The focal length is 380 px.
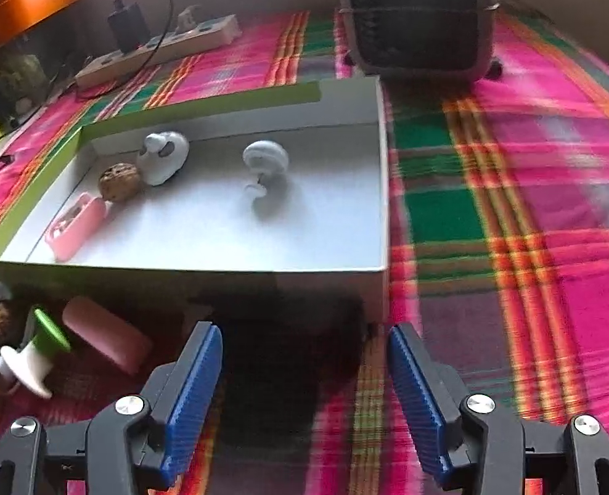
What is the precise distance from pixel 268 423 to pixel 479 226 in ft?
0.425

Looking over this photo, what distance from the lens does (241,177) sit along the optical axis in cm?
22.5

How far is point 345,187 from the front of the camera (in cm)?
20.1

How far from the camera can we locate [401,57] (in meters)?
0.252

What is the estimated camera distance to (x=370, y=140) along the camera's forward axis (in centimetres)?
22.5

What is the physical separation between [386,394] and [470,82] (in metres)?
0.247

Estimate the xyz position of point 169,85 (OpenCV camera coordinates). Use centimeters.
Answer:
(-14.6, -17.4, 36.7)

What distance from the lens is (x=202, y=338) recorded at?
4.12 inches

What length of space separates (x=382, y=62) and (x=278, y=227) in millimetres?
164

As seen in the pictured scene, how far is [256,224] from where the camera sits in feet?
0.646

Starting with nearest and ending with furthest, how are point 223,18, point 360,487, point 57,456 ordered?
point 57,456
point 360,487
point 223,18

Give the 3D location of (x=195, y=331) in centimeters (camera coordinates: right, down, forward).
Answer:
(-3.2, 2.5, 10.8)

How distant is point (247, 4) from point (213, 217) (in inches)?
19.00

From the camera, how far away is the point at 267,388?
0.456 feet

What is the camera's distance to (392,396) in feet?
0.421

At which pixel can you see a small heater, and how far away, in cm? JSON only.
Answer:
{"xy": [418, 1], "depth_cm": 21.5}

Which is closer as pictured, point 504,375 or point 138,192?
point 504,375

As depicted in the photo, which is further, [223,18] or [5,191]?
[223,18]
